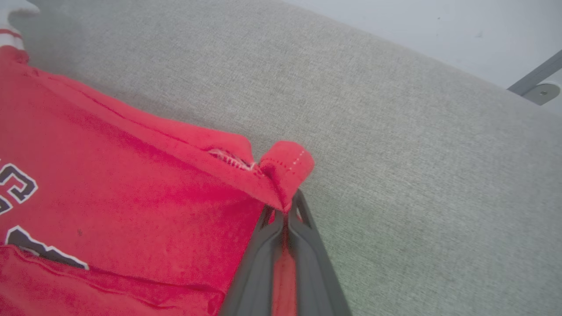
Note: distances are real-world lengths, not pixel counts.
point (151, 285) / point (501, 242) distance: 25 cm
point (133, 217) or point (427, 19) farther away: Point (427, 19)
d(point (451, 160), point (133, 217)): 25 cm
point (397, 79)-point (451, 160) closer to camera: Point (451, 160)
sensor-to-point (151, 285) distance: 13 cm
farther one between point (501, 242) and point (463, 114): Point (463, 114)
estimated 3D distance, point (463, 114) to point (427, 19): 22 cm
